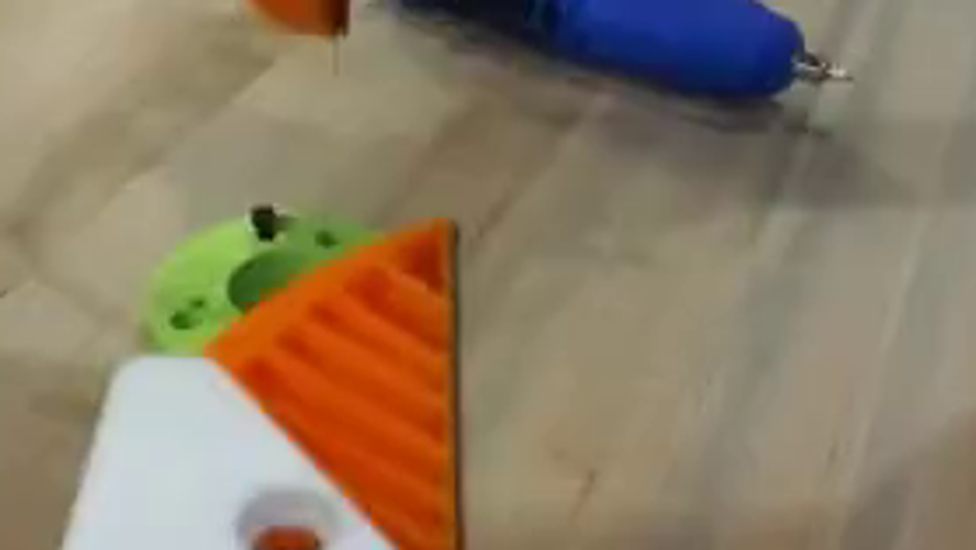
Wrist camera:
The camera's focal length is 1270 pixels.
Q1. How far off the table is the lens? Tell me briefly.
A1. It's 28.5 cm up.

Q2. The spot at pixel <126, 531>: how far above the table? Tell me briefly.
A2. Its height is 20.2 cm.

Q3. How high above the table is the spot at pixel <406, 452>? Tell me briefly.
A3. It's 19.6 cm up.

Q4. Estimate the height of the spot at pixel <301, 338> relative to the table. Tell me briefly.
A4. Its height is 19.6 cm.

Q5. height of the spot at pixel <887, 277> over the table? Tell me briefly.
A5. Its height is 0.0 cm.

